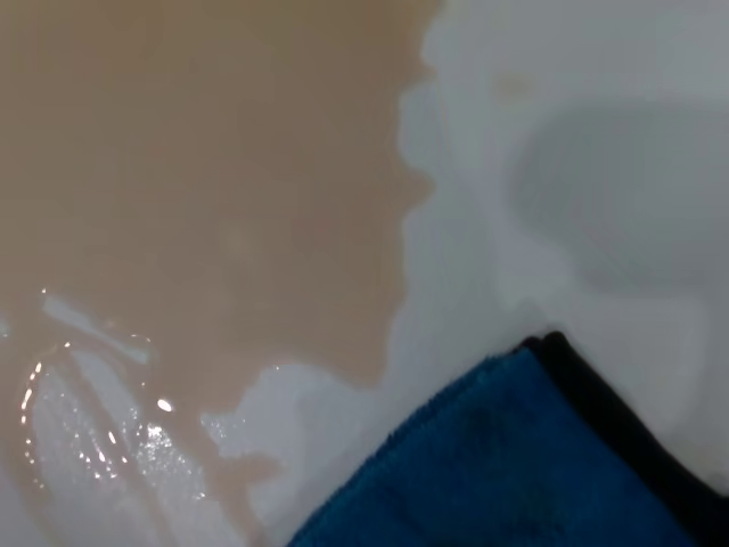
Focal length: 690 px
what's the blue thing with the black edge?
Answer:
a cloth
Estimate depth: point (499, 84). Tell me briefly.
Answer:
It's 17.9 cm away.
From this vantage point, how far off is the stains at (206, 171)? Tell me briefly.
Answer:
Roughly 18.2 cm.
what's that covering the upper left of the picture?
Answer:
a brown liquid spill
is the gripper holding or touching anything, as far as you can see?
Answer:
can't tell, no gripper visible
